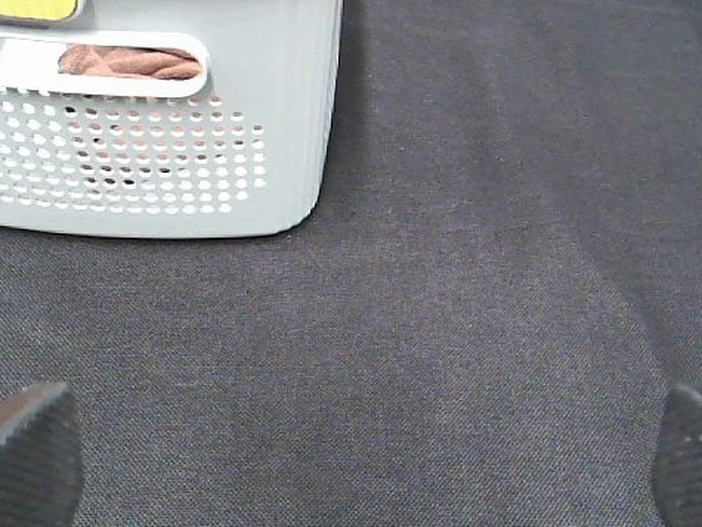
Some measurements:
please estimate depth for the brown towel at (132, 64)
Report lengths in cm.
Estimated at 40.0 centimeters.
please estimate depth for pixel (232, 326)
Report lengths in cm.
Estimated at 38.7 centimeters.
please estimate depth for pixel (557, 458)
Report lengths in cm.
Estimated at 35.3 centimeters.
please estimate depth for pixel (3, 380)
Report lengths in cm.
Estimated at 36.3 centimeters.
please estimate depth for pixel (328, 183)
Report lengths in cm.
Estimated at 45.5 centimeters.
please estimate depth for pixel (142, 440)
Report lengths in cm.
Estimated at 34.8 centimeters.
